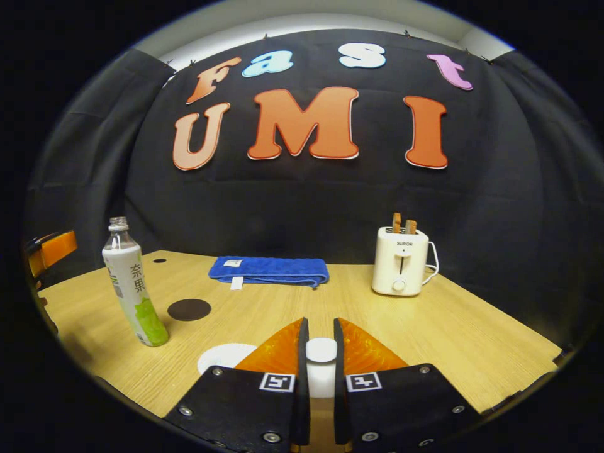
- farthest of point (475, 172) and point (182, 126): point (182, 126)
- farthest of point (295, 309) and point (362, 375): point (295, 309)
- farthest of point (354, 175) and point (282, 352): point (354, 175)
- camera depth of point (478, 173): 0.50 meters
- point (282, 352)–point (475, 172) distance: 0.81 meters
